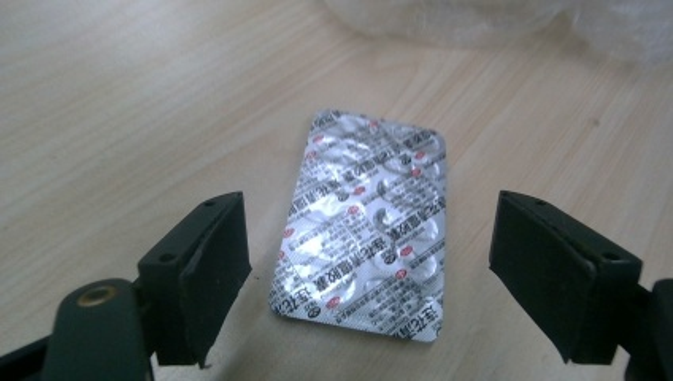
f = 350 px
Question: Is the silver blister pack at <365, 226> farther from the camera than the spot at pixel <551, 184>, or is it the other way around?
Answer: The spot at pixel <551, 184>.

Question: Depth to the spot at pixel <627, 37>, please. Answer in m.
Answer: 0.177 m.

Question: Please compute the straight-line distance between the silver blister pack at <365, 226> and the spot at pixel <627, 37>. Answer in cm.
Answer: 17.6 cm.

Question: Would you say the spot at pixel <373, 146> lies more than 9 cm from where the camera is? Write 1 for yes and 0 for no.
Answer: 1

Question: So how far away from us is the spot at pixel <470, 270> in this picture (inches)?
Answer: 5.2 in.

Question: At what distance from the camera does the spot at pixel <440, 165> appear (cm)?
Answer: 14.0 cm.

